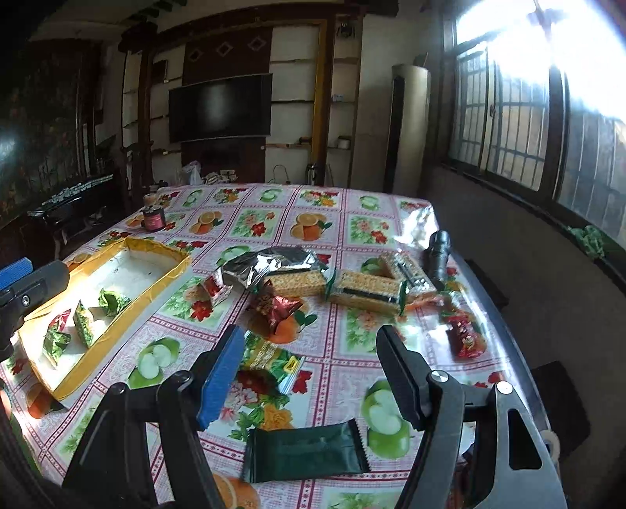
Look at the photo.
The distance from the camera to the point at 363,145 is two hundred two centimetres.
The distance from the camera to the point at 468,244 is one hundred twenty-seven centimetres.
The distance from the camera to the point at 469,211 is one hundred twenty-six centimetres.
